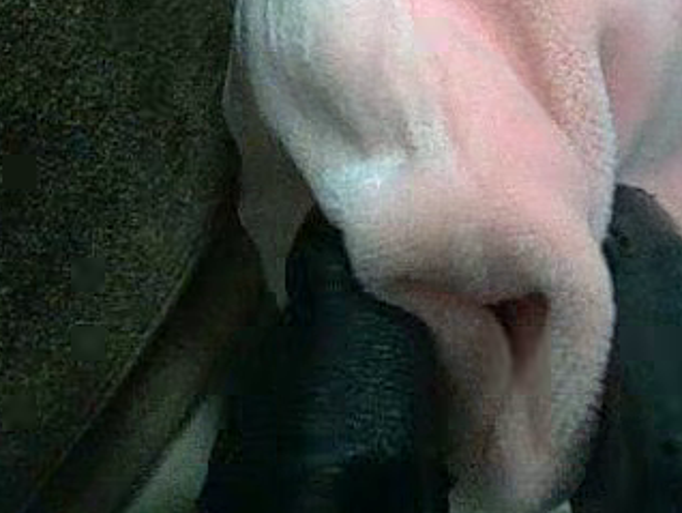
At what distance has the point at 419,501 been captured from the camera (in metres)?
0.062

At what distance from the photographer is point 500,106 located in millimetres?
67

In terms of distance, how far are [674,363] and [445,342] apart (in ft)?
0.055

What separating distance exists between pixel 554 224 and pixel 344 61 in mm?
21

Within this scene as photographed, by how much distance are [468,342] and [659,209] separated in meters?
0.022

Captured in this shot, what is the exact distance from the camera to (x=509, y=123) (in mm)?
67

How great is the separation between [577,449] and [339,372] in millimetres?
20

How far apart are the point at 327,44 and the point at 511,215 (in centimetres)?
2.0

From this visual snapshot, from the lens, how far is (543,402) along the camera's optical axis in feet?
0.223

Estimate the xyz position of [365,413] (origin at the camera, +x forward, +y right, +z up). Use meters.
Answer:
(0.062, 0.002, -0.011)

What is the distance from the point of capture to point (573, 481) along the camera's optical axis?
2.75 inches

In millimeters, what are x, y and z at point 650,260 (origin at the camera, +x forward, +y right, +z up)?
(69, 25, 0)

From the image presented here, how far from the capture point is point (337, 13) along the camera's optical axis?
0.070 m

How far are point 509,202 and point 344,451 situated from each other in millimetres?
21

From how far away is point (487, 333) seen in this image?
0.225 ft

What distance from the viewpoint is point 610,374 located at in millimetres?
65

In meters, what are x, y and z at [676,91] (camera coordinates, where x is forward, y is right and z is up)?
(0.093, 0.037, 0.018)

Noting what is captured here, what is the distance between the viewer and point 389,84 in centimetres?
6.7
